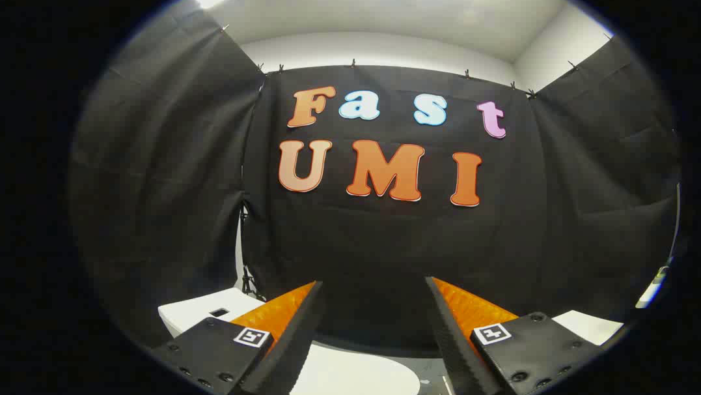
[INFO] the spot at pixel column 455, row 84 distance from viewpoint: 108.6 centimeters
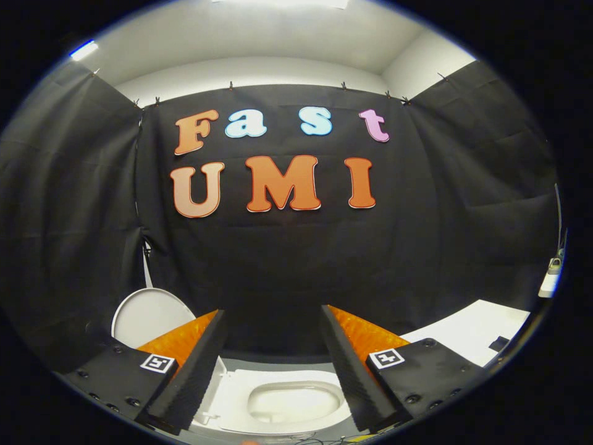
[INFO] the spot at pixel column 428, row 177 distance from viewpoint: 112.2 centimeters
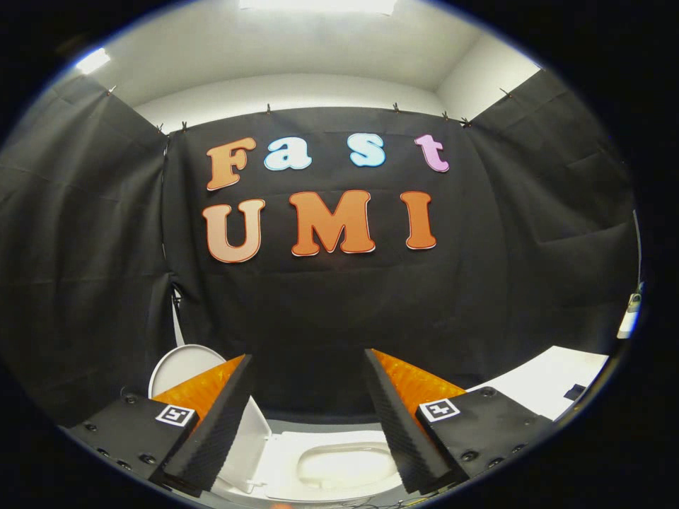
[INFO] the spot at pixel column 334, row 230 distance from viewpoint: 103.8 centimeters
